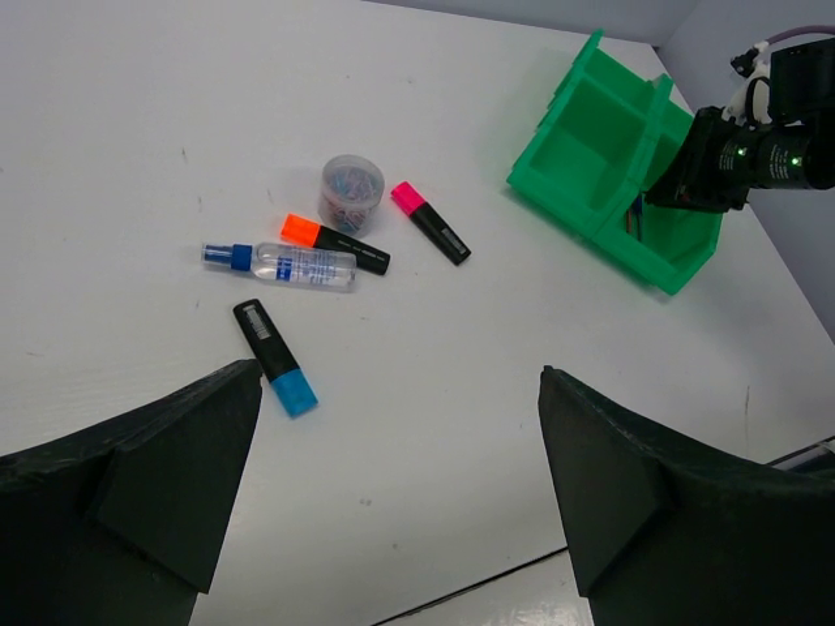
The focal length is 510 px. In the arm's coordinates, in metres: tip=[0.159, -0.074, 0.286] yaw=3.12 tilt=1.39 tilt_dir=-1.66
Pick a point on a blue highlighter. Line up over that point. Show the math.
Blue highlighter: at (274, 374)
Spot straight below the gripper: (277, 506)
Error right in the picture ≈ -0.018 m
Error up in the picture ≈ 0.096 m
Picture right, in the arm's axes = (cos(yaw), sin(yaw)) = (cos(3.12), sin(3.12)) = (-1.000, 0.022)
Picture up, in the arm's axes = (-sin(yaw), cos(yaw)) = (-0.022, -1.000)
Move = error right × picture right + error up × picture up = -0.018 × (-1.000, 0.022) + 0.096 × (-0.022, -1.000) = (0.016, -0.096) m
Goal = tip + move = (0.159, -0.074) + (0.016, -0.096) = (0.175, -0.170) m
Length of the move = √(0.016² + (-0.096)²) = 0.097 m
Lined up already (within 0.02 m)? 0.097 ≥ 0.02, so no
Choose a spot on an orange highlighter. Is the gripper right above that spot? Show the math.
Orange highlighter: at (335, 244)
Spot straight below the gripper: (277, 506)
Error right in the picture ≈ 0.018 m
Error up in the picture ≈ 0.230 m
Picture right, in the arm's axes = (cos(yaw), sin(yaw)) = (cos(3.12), sin(3.12)) = (-1.000, 0.022)
Picture up, in the arm's axes = (-sin(yaw), cos(yaw)) = (-0.022, -1.000)
Move = error right × picture right + error up × picture up = 0.018 × (-1.000, 0.022) + 0.230 × (-0.022, -1.000) = (-0.023, -0.230) m
Goal = tip + move = (0.159, -0.074) + (-0.023, -0.230) = (0.136, -0.304) m
Length of the move = √((-0.023)² + (-0.230)²) = 0.231 m
Lined up (within 0.02 m)? 0.231 ≥ 0.02, so no
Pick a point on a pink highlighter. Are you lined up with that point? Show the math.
Pink highlighter: at (432, 223)
Spot straight below the gripper: (277, 506)
Error right in the picture ≈ 0.114 m
Error up in the picture ≈ 0.281 m
Picture right, in the arm's axes = (cos(yaw), sin(yaw)) = (cos(3.12), sin(3.12)) = (-1.000, 0.022)
Picture up, in the arm's axes = (-sin(yaw), cos(yaw)) = (-0.022, -1.000)
Move = error right × picture right + error up × picture up = 0.114 × (-1.000, 0.022) + 0.281 × (-0.022, -1.000) = (-0.120, -0.278) m
Goal = tip + move = (0.159, -0.074) + (-0.120, -0.278) = (0.039, -0.352) m
Length of the move = √((-0.120)² + (-0.278)²) = 0.303 m
Lined up (within 0.02 m)? 0.303 ≥ 0.02, so no
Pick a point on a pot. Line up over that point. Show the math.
Pot: at (351, 191)
Spot straight below the gripper: (277, 506)
Error right in the picture ≈ 0.021 m
Error up in the picture ≈ 0.266 m
Picture right, in the arm's axes = (cos(yaw), sin(yaw)) = (cos(3.12), sin(3.12)) = (-1.000, 0.022)
Picture up, in the arm's axes = (-sin(yaw), cos(yaw)) = (-0.022, -1.000)
Move = error right × picture right + error up × picture up = 0.021 × (-1.000, 0.022) + 0.266 × (-0.022, -1.000) = (-0.027, -0.266) m
Goal = tip + move = (0.159, -0.074) + (-0.027, -0.266) = (0.132, -0.340) m
Length of the move = √((-0.027)² + (-0.266)²) = 0.267 m
Lined up already (within 0.02 m)? 0.267 ≥ 0.02, so no
